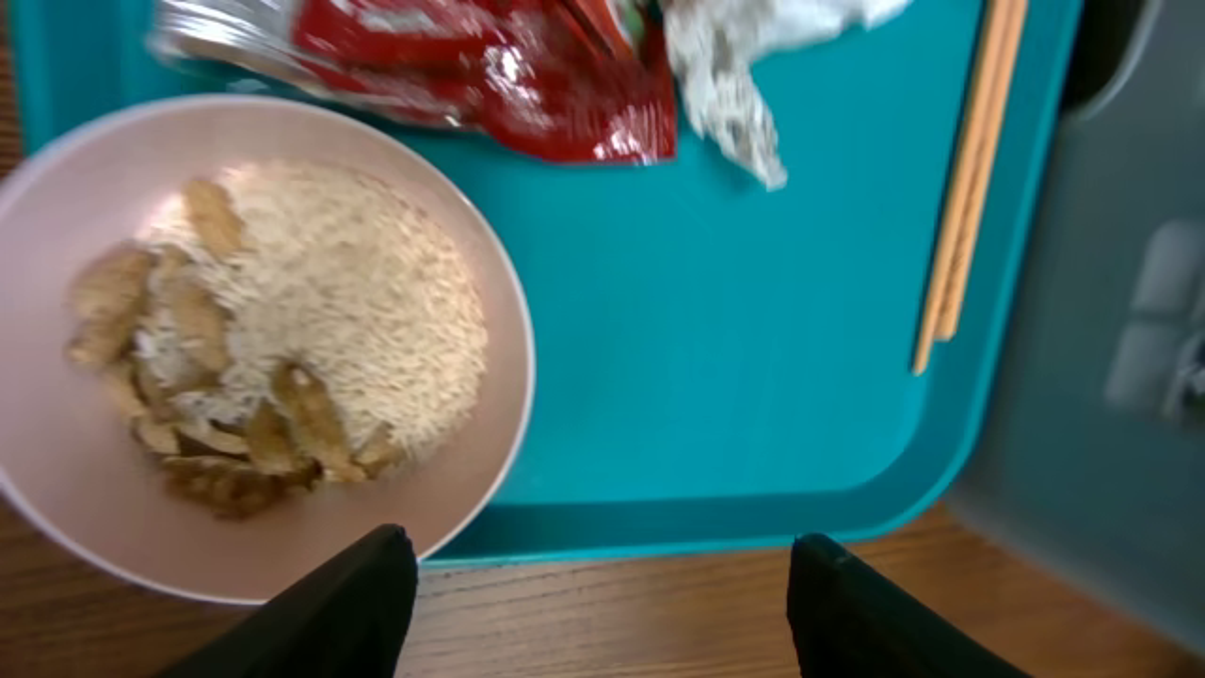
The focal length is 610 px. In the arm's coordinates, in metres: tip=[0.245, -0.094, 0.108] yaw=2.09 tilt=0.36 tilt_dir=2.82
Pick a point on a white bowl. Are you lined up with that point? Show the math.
White bowl: at (81, 194)
Spot straight below the gripper: (526, 409)
Offset right in the image ≈ -0.097 m
Offset up in the image ≈ 0.054 m
Image right, in the arm's axes = (cos(yaw), sin(yaw)) = (cos(2.09), sin(2.09)) = (-0.496, 0.868)
Image up, in the arm's axes = (-sin(yaw), cos(yaw)) = (-0.868, -0.496)
Move = offset right · image right + offset up · image up = -0.097 · (-0.496, 0.868) + 0.054 · (-0.868, -0.496) = (0.001, -0.111) m
Goal = tip + move = (0.245, -0.094) + (0.001, -0.111) = (0.246, -0.205) m
Distance to move = √(0.001² + (-0.111)²) = 0.111 m
Lined up (within 0.02 m)? 0.111 ≥ 0.02, so no
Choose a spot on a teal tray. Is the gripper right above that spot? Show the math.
Teal tray: at (739, 430)
Spot straight below the gripper: (526, 409)
Offset right in the image ≈ 0.084 m
Offset up in the image ≈ -0.028 m
Image right, in the arm's axes = (cos(yaw), sin(yaw)) = (cos(2.09), sin(2.09)) = (-0.496, 0.868)
Image up, in the arm's axes = (-sin(yaw), cos(yaw)) = (-0.868, -0.496)
Move = offset right · image right + offset up · image up = 0.084 · (-0.496, 0.868) + (-0.028) · (-0.868, -0.496) = (-0.017, 0.087) m
Goal = tip + move = (0.245, -0.094) + (-0.017, 0.087) = (0.228, -0.007) m
Distance to move = √((-0.017)² + 0.087²) = 0.089 m
Lined up (within 0.02 m)? 0.089 ≥ 0.02, so no
